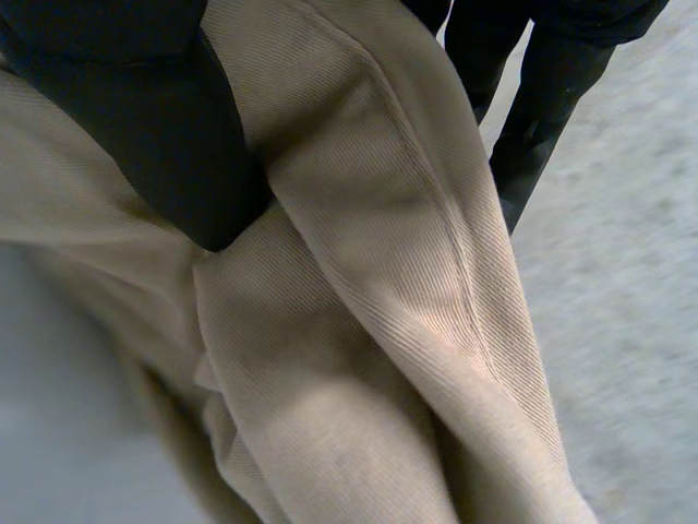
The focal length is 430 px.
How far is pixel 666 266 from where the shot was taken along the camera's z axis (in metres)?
0.505

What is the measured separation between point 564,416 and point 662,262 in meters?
0.218

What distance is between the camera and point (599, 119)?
22.10 inches

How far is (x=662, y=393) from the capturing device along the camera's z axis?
0.483 meters

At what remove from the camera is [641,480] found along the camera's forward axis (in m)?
0.475

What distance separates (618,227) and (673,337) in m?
0.141

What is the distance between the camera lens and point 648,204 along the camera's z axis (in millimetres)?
524

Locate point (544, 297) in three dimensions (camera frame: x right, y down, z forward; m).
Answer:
(0.254, 0.049, 0.544)

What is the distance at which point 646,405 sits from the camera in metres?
0.487

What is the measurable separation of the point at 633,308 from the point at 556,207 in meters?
0.151

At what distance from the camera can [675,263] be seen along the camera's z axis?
1.649 ft

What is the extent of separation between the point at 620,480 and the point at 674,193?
0.344 m

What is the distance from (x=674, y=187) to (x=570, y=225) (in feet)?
0.405

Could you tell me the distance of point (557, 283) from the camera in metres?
0.542

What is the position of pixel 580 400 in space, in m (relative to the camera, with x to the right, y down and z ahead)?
(0.282, 0.169, 0.510)

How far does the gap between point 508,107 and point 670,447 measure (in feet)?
1.513

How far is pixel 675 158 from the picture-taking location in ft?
1.716

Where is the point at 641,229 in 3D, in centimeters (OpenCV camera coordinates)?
(36.3, -3.5, 52.1)
